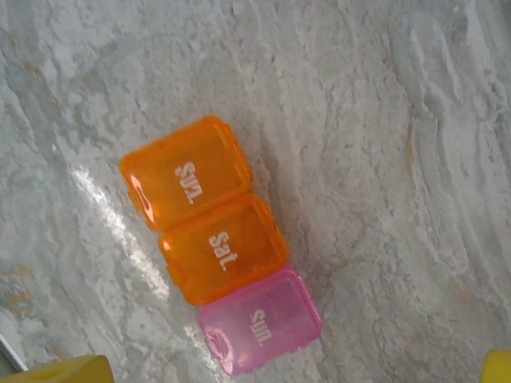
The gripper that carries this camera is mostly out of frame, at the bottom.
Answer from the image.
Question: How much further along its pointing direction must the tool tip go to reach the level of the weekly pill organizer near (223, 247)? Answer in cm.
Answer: 4.4 cm

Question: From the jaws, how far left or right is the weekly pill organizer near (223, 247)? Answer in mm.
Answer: left: 25 mm

